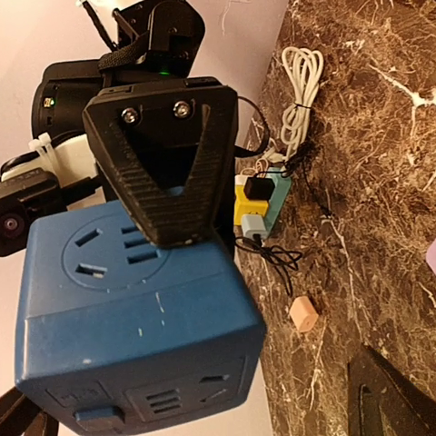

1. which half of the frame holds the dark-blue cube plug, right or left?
Left.
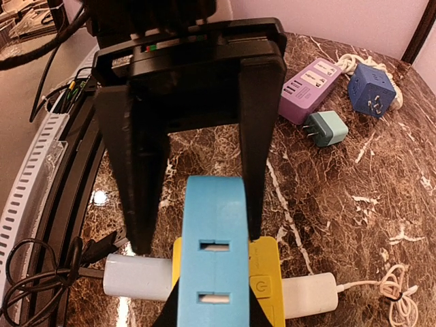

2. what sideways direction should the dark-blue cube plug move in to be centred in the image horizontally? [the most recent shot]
Left.
